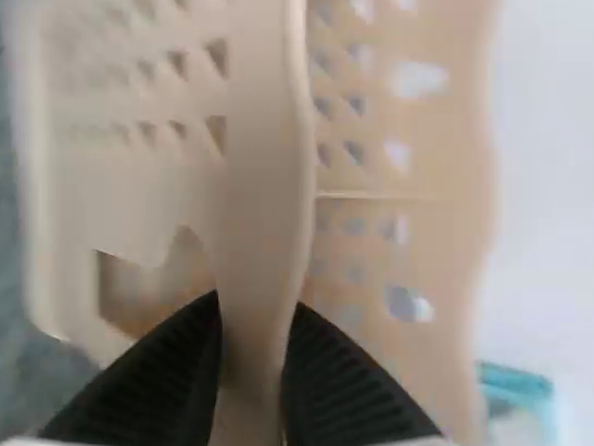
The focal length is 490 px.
Q: Is it the spot at column 4, row 15 or the spot at column 581, row 103 that's closer to the camera? Reply in plain English.
A: Checking the spot at column 4, row 15 against the spot at column 581, row 103, the one with less depth is the spot at column 4, row 15.
Q: Less than 0.1 metres from the camera: is that where the spot at column 2, row 201 is?
A: Nope.
Q: what's the real distance the spot at column 581, row 103 to the spot at column 2, row 201
Reply in plain English.
A: Measured point to point, the spot at column 581, row 103 and the spot at column 2, row 201 are 0.310 metres apart.
Q: Report the depth value at the spot at column 356, row 403. Reply in plain English.
A: In this image, the depth of the spot at column 356, row 403 is roughly 0.090 metres.
Q: From the camera, how far is the spot at column 558, row 109? Reply in plain English.
A: From the lens, the spot at column 558, row 109 is about 0.283 metres away.
Q: What's the spatial distance between the spot at column 558, row 109 and the spot at column 115, row 440? Reply in plain English.
A: The distance separating the spot at column 558, row 109 and the spot at column 115, row 440 is roughly 0.287 metres.
Q: What distance is the spot at column 91, row 418 from the camera at? Reply in plain English.
A: Looking through the camera, the spot at column 91, row 418 is about 0.081 metres away.
